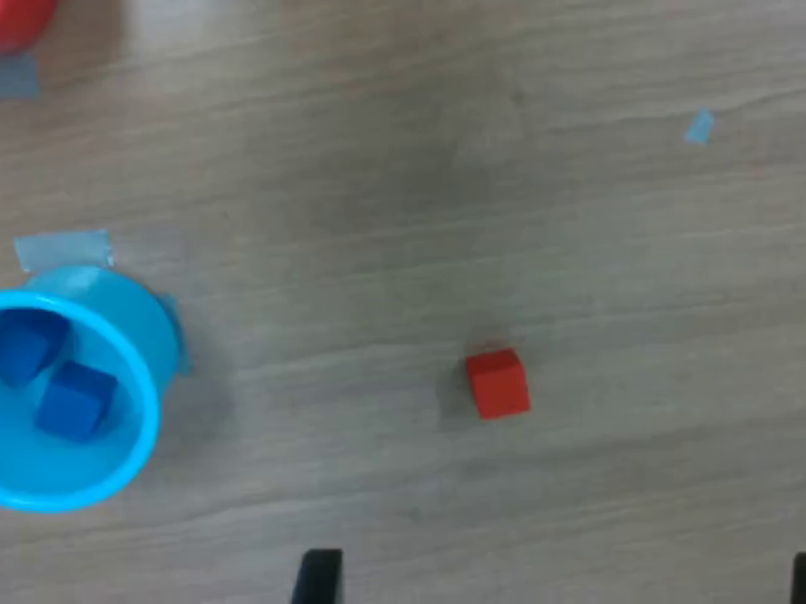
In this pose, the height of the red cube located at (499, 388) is 1.0 inches.
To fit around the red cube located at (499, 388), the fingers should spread 1.0 inches.
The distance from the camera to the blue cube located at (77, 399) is 14.2 inches.
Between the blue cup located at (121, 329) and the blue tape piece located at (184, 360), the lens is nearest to the blue cup.
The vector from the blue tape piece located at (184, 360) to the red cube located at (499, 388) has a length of 6.3 inches.
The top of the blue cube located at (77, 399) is 1.3 inches above the table.
